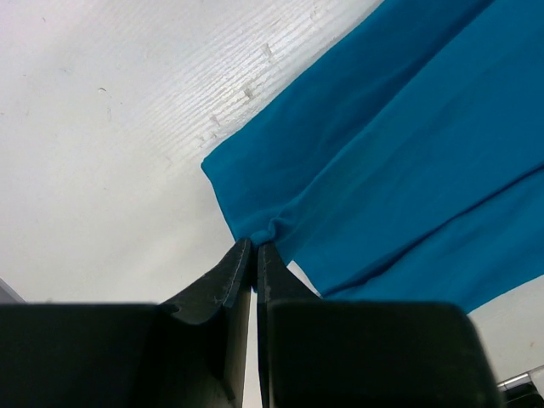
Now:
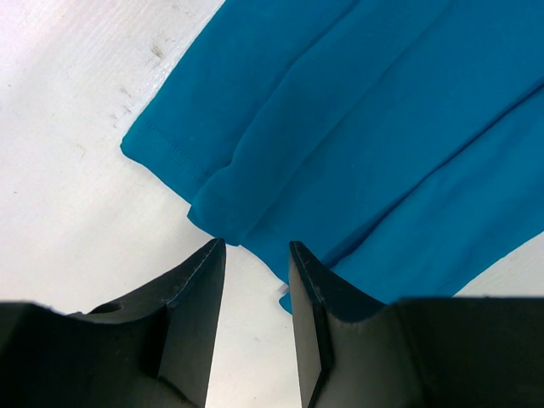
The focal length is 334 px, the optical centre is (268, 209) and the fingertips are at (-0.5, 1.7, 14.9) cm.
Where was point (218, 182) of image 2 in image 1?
[286, 211]
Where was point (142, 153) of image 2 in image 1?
[215, 173]
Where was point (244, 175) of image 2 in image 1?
[306, 205]
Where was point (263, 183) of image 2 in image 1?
[319, 212]
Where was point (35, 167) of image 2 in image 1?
[127, 170]
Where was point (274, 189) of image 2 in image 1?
[325, 218]
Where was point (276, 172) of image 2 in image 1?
[330, 204]
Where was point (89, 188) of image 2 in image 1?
[168, 193]
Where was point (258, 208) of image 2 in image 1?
[312, 232]
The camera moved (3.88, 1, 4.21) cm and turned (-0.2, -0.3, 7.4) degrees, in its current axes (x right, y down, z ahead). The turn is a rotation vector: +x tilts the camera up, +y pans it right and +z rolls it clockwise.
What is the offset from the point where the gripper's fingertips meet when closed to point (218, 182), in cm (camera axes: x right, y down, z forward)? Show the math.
Same point in image 1: (286, 211)
Lens distortion: small
With the camera's turn undone = (286, 211) rotated by (0.2, 0.3, -7.4) degrees = (288, 207)
Shift in x = 288 − 218 = 70 px
Pixels from centre = 288 − 268 = 20 px
Depth = (focal length × move right − pixels from centre × move ahead) / shift = (334 × 3.88 − 20 × 4.21) / 70 = (1295.92 − 84.2) / 70 = 1211.72 / 70 = 17.3 cm
Right of the camera = (x − centre x) × depth / focal length = (218 − 268) × 17.3 / 334 = -2.6 cm
Down from the camera = (y − centre y) × depth / focal length = (182 − 209) × 17.3 / 334 = -1.4 cm
From the fingertips = (right, down, depth) − fingertips = (-2.6, -1.4, 17.3) − (-0.5, 1.7, 14.9) = (-2.1, -3.1, 2.4) cm
Would the fingertips close on that exact spot? no
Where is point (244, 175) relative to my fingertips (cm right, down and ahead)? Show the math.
Same point in image 1: (306, 205)
Lens distortion: small
With the camera's turn undone = (306, 205) rotated by (0.2, 0.3, -7.4) degrees = (307, 199)
Shift in x = 307 − 244 = 63 px
Pixels from centre = 307 − 268 = 39 px
Depth = (focal length × move right − pixels from centre × move ahead) / shift = (334 × 3.88 − 39 × 4.21) / 63 = (1295.92 − 164.19) / 63 = 1131.73 / 63 = 18.0 cm
Right of the camera = (x − centre x) × depth / focal length = (244 − 268) × 18.0 / 334 = -1.3 cm
Down from the camera = (y − centre y) × depth / focal length = (175 − 209) × 18.0 / 334 = -1.8 cm
From the fingertips = (right, down, depth) − fingertips = (-1.3, -1.8, 18.0) − (-0.5, 1.7, 14.9) = (-0.8, -3.5, 3.1) cm
Would the fingertips close on that exact spot? no
